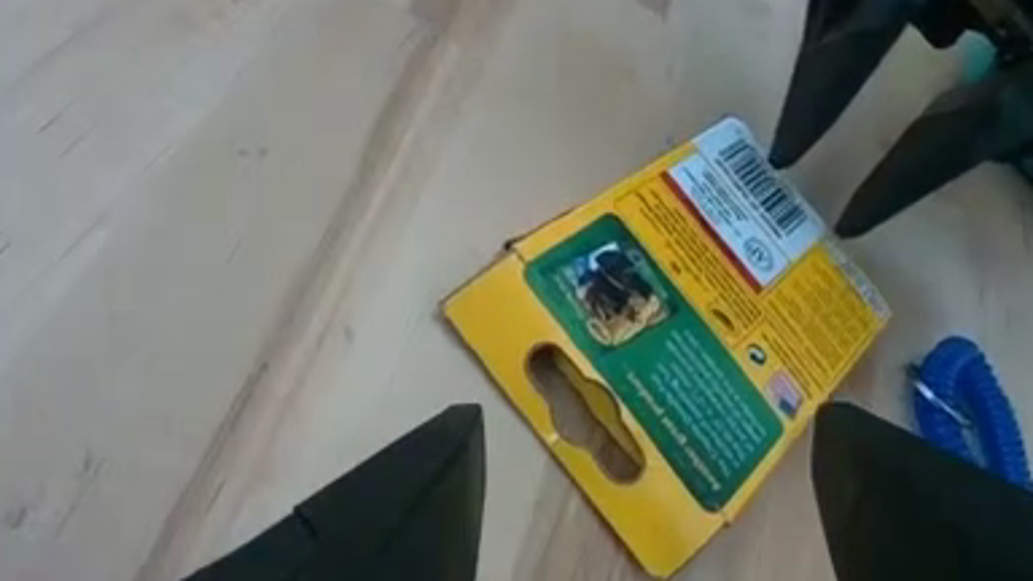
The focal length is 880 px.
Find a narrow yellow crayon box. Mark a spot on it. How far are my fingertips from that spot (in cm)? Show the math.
Where the fingertips would meet: at (659, 435), depth ≈ 11.0 cm
Narrow yellow crayon box: at (692, 299), depth ≈ 19.6 cm
Forward = object depth − fingertip depth = 19.6 − 11.0 = 8.6 cm
Right of the fingertips ≈ 1.6 cm
Down from the fingertips ≈ -1.5 cm
Distance = √(forward² + right² + down²) = √(8.6² + 1.6² + (-1.5)²) = 8.9 cm
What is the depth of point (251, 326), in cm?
14.7
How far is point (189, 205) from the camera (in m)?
0.152
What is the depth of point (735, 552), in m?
0.180
